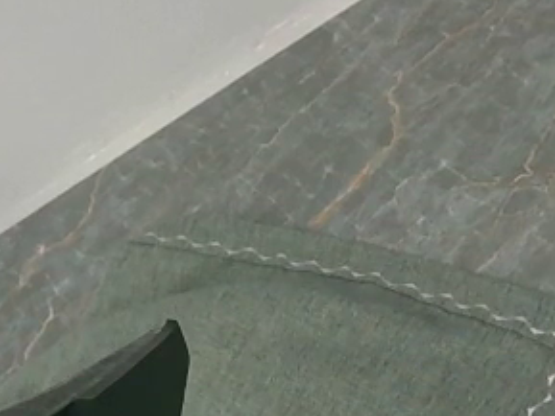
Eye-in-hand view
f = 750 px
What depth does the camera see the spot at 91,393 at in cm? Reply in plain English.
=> Depth: 11.3 centimeters.
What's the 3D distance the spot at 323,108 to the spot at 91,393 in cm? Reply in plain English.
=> It's about 42.0 centimeters.
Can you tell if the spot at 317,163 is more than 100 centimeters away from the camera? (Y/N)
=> N.
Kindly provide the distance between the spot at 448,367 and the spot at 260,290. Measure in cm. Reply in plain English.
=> About 11.6 centimeters, straight-line.
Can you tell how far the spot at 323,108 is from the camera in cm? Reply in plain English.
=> Roughly 51.7 centimeters.
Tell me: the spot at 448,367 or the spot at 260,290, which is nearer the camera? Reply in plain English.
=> Pretty sure it's the spot at 448,367.
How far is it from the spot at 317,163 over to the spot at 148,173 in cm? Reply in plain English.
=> Close to 14.3 centimeters.
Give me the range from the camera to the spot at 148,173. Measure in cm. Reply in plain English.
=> Looks like 57.2 centimeters.
